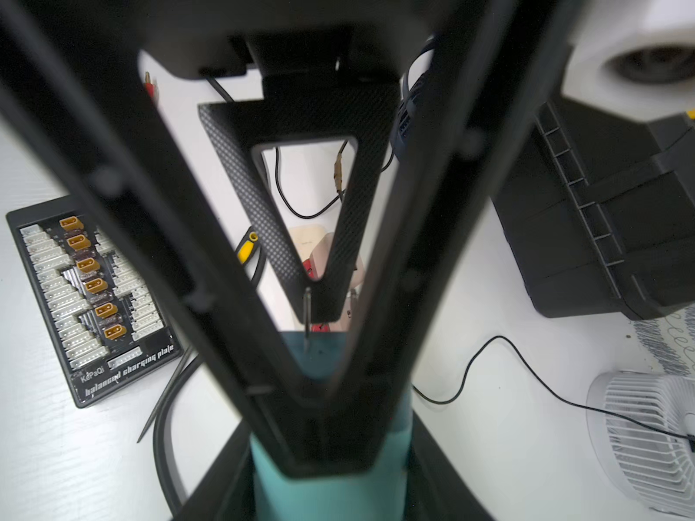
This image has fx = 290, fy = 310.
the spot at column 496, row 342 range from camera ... 0.364m
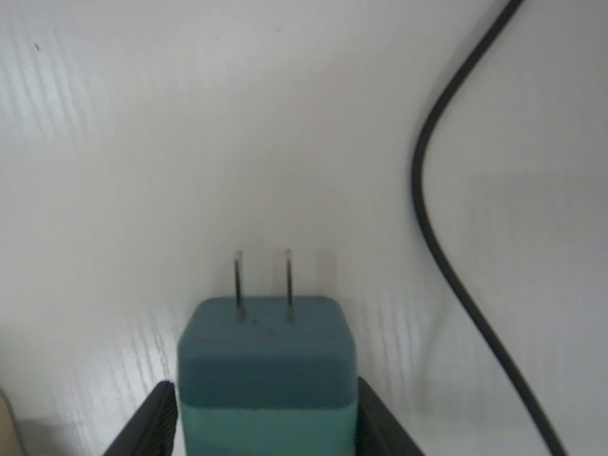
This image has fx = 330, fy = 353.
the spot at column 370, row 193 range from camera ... 0.097m
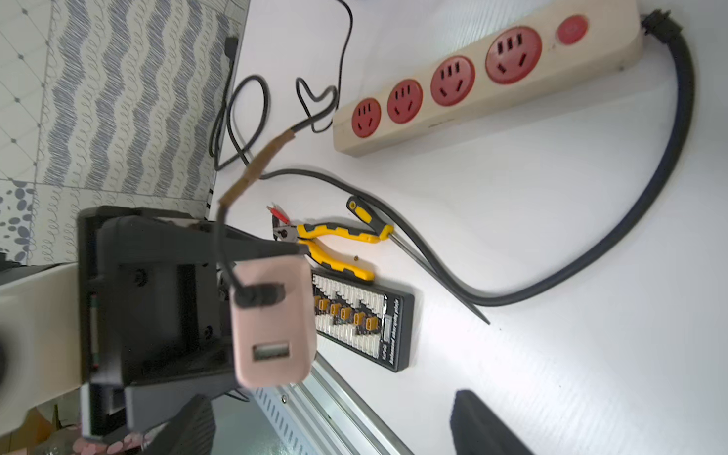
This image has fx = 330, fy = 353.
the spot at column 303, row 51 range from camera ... 0.453m
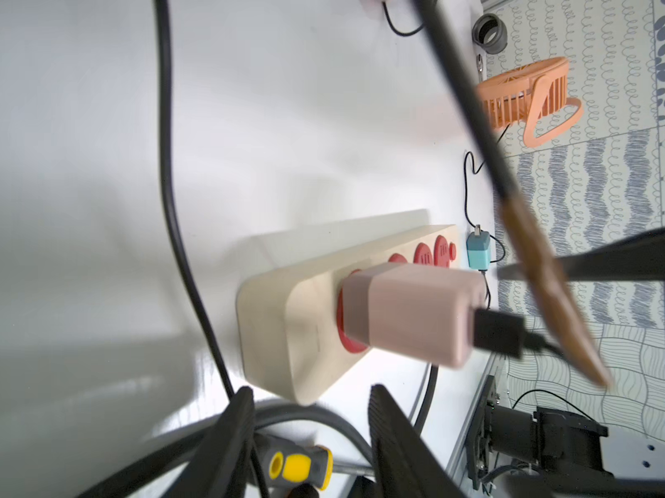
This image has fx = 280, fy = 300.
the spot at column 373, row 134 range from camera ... 0.201m
